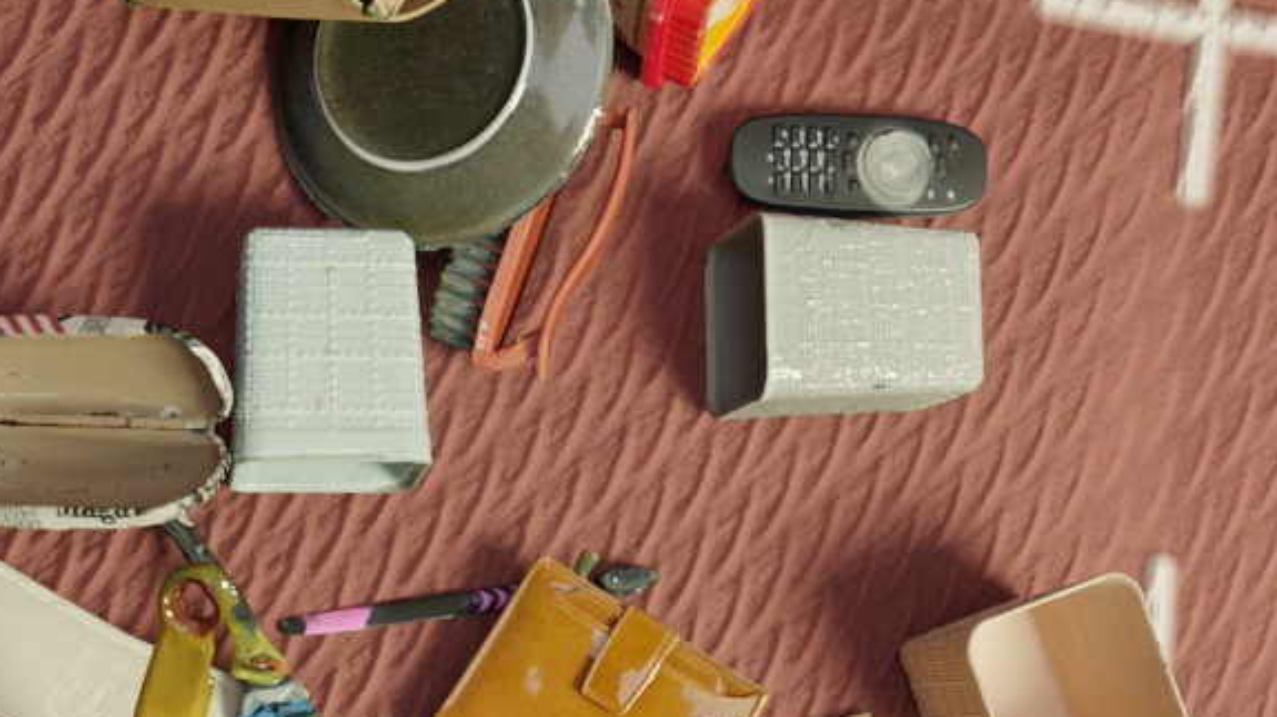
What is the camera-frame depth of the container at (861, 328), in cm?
99.4
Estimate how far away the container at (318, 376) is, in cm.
95.4
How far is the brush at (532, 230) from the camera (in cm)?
98.4
